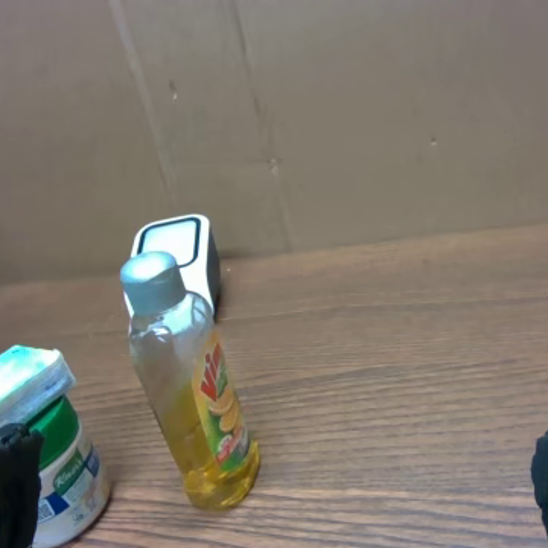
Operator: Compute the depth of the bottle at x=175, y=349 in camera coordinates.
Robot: 26.2 centimetres
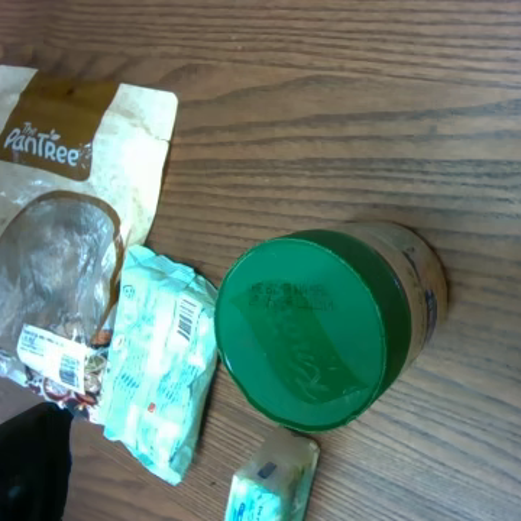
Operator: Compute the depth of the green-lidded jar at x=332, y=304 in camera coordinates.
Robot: 14.7 centimetres
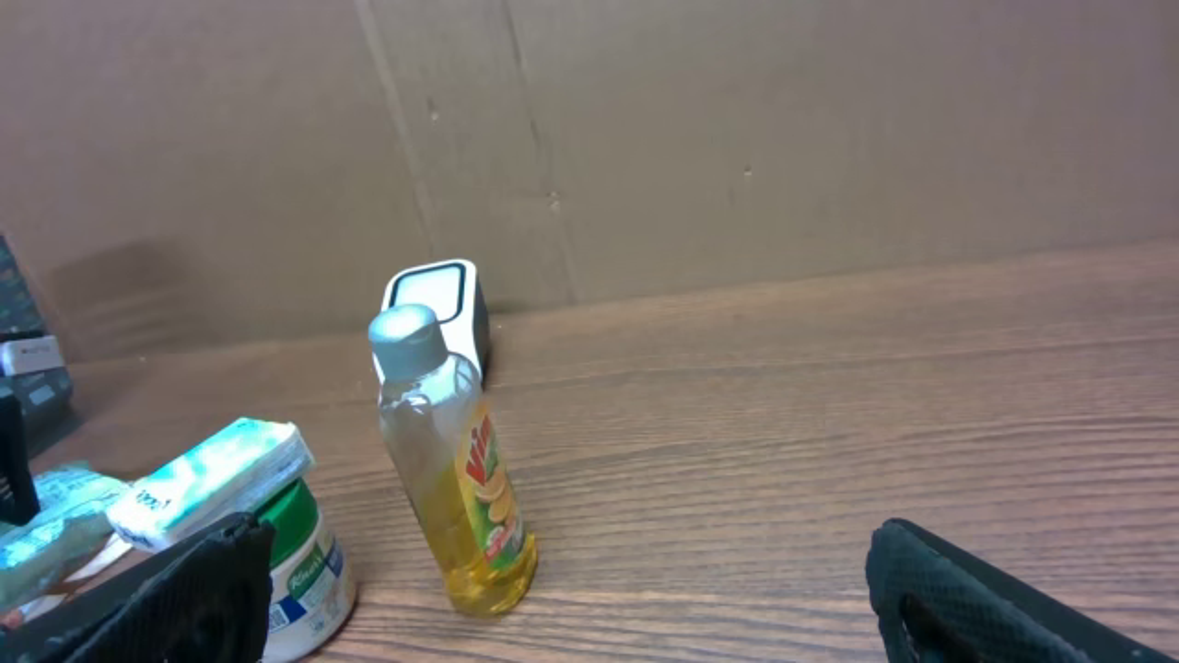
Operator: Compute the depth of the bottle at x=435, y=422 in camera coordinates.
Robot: 26.2 centimetres
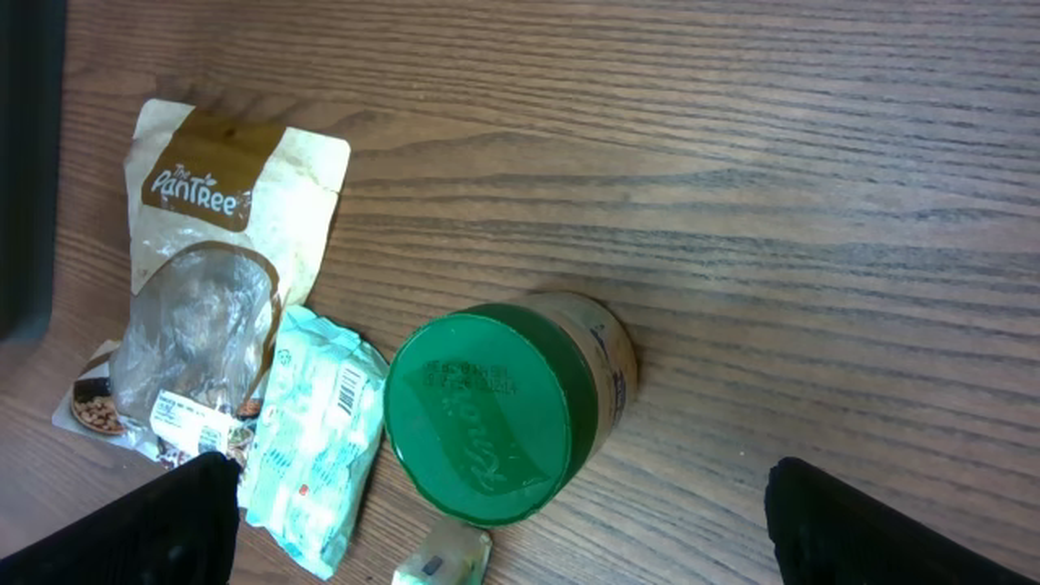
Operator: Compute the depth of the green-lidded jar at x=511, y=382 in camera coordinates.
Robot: 15.3 centimetres
